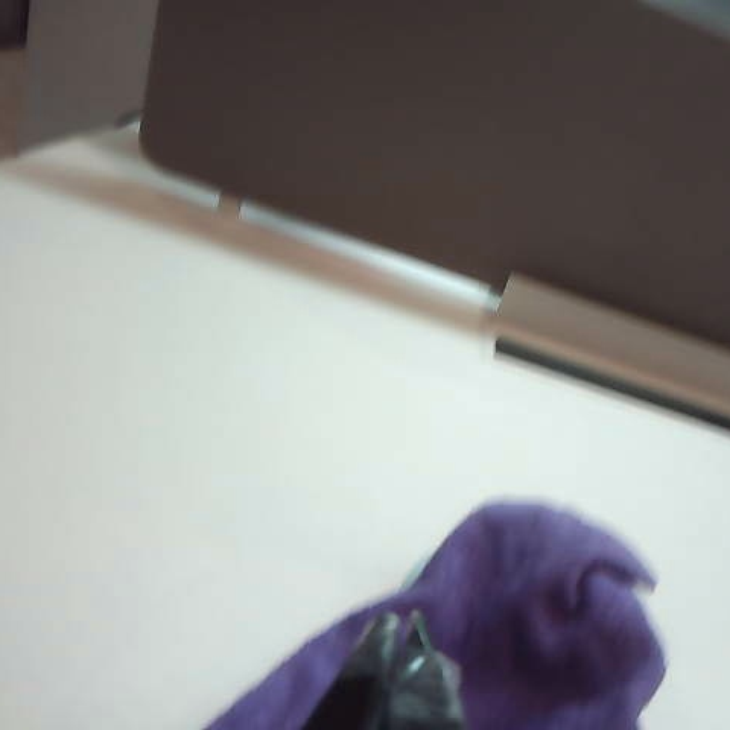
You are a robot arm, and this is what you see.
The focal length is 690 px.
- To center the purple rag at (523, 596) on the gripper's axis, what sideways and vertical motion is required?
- right 3.5 centimeters, down 17.8 centimeters
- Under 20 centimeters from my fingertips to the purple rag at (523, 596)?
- no
